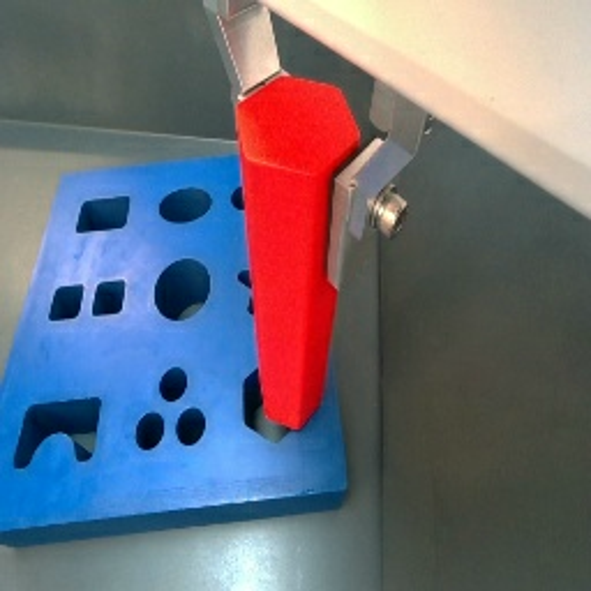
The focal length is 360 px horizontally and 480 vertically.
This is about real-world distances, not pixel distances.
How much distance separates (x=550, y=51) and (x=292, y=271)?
88mm

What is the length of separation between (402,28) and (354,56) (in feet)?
0.04

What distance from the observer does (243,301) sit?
269mm

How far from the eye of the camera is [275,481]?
21.6 centimetres

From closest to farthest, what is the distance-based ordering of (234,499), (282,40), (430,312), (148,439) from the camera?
(234,499), (148,439), (430,312), (282,40)

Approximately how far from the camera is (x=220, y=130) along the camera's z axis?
41.7 cm

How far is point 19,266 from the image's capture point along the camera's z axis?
35.2 centimetres

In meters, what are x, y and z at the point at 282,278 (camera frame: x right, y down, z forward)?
(-0.002, -0.005, 0.137)

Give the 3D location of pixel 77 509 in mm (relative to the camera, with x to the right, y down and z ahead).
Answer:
(-125, 95, 211)

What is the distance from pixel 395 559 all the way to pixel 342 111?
0.683 feet

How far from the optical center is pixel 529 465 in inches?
7.30

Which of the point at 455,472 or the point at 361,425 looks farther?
the point at 361,425

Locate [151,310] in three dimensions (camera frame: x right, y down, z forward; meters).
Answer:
(-0.102, 0.009, 0.268)

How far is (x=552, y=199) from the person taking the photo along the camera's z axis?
223mm

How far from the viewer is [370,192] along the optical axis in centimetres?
10.4

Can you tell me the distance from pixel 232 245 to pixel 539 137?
0.809ft

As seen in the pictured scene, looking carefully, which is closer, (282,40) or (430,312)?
(430,312)

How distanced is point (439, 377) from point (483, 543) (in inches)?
3.12

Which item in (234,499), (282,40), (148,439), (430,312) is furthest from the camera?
(282,40)

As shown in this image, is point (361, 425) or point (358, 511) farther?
point (361, 425)

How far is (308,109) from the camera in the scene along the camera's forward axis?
0.12m

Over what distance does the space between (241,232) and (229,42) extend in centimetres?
18.4

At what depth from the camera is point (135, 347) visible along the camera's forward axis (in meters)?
0.26
